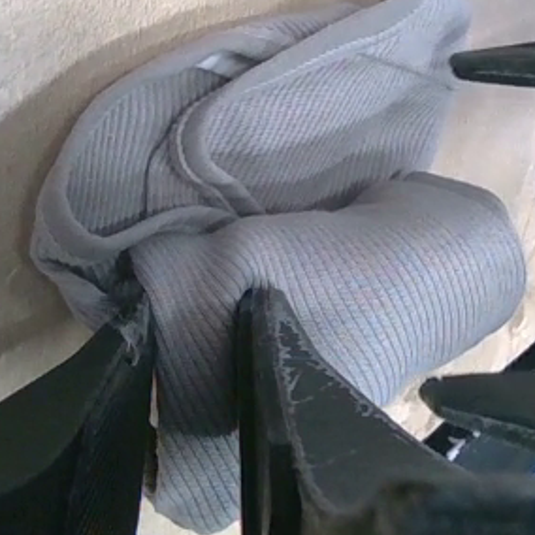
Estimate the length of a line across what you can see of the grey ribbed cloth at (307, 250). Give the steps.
Physical span ≈ 7.7 cm
Edges: (202, 37), (382, 402)
Span in pixels = √((382 - 202)² + (402 - 37)²) = 407 px
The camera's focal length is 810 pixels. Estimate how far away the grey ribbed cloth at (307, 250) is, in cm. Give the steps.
Distance from the camera = focal length × physical span / span in pixels = 810 × 7.7 / 407 = 15.3 cm
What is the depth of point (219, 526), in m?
0.146
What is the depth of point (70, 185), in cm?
14.2
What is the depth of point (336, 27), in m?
0.171
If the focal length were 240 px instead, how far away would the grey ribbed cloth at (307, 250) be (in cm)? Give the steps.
Distance from the camera = focal length × physical span / span in pixels = 240 × 7.7 / 407 = 4.5 cm
